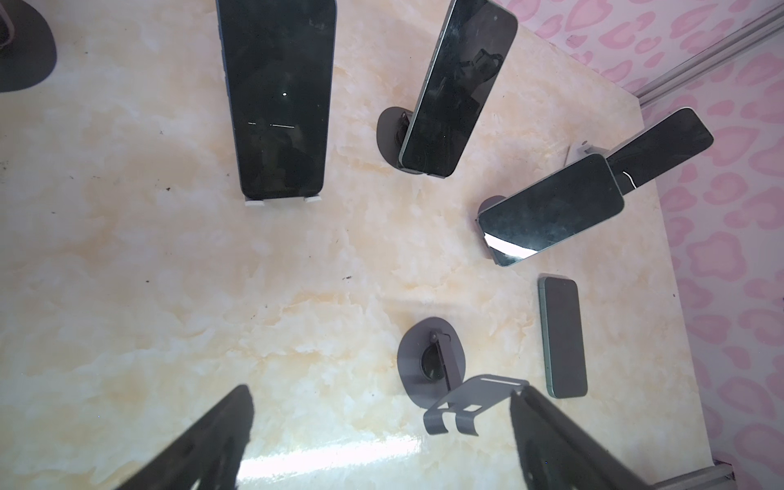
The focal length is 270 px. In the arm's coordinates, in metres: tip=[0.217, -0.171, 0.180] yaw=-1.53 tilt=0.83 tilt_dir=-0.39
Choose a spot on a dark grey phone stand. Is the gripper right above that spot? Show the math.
Dark grey phone stand: at (431, 356)
Going straight down, the gripper lands at: (298, 355)
Gap right in the picture ≈ 0.136 m
Gap up in the picture ≈ -0.007 m
Picture right, in the arm's axes = (cos(yaw), sin(yaw)) = (cos(-1.53), sin(-1.53)) = (0.041, -0.999)
Picture up, in the arm's axes = (-sin(yaw), cos(yaw)) = (0.999, 0.041)
Move = gap right × picture right + gap up × picture up = 0.136 × (0.041, -0.999) + (-0.007) × (0.999, 0.041) = (-0.001, -0.136) m
Target = tip + move = (0.217, -0.171) + (-0.001, -0.136) = (0.216, -0.307) m
Distance to move = √((-0.001)² + (-0.136)²) = 0.136 m
Lined up (within 0.02 m)? 0.136 ≥ 0.02, so no
